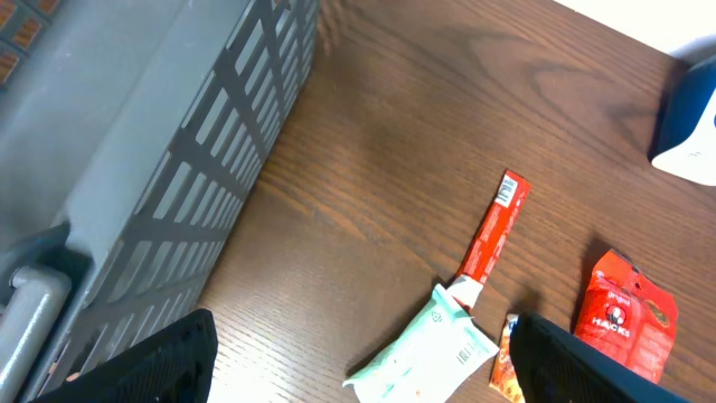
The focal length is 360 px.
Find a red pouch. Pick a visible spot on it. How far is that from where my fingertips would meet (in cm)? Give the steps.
Where the fingertips would meet: pixel (356, 330), depth ≈ 9.5 cm
Red pouch: pixel (630, 312), depth ≈ 33.7 cm
Ahead = object depth − fingertip depth = 33.7 − 9.5 = 24.2 cm
Right of the fingertips ≈ 25.4 cm
Down from the fingertips ≈ 7.0 cm
Total distance = √(ahead² + right² + down²) = √(24.2² + 25.4² + 7.0²) = 35.8 cm
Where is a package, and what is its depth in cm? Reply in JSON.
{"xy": [503, 380], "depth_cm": 34.3}
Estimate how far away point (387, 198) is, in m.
0.375
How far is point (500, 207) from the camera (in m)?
0.375
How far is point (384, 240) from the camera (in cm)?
36.9
